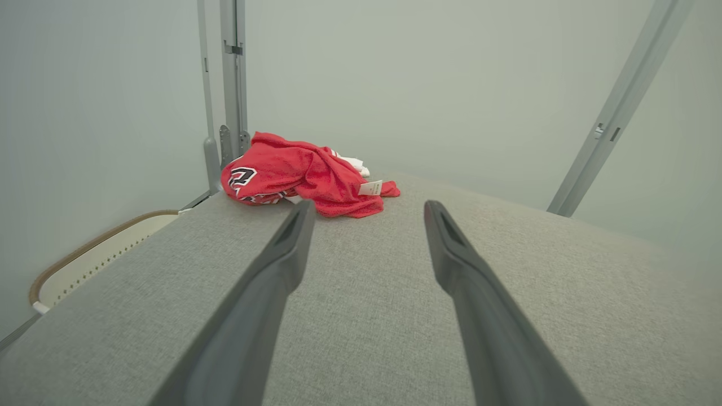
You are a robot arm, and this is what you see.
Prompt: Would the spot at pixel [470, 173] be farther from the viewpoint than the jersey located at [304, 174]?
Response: Yes

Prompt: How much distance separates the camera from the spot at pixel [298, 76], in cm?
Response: 80.2

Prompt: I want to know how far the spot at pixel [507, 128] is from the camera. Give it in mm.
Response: 709

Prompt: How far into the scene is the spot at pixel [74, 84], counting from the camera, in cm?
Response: 42.8

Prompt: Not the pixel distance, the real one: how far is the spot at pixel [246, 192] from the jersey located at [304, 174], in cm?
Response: 6.9

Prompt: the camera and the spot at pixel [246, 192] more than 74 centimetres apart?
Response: No

